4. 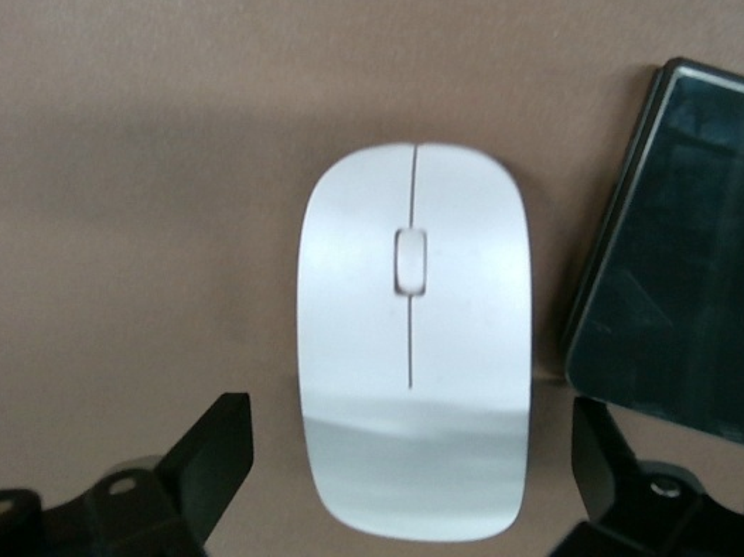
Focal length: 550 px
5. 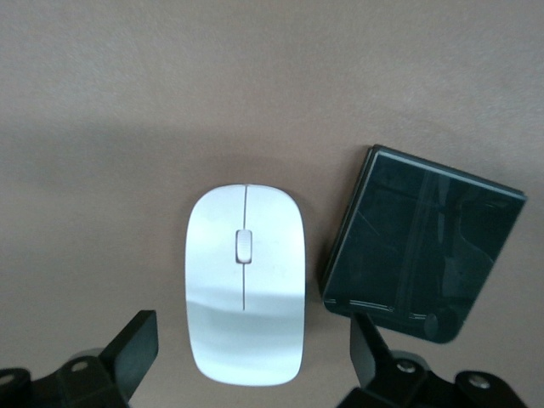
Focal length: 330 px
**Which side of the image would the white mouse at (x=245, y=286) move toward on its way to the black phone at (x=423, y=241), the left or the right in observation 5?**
Right.

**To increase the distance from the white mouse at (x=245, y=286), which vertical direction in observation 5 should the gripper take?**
Down.

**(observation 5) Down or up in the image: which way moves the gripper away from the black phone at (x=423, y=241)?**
Down.

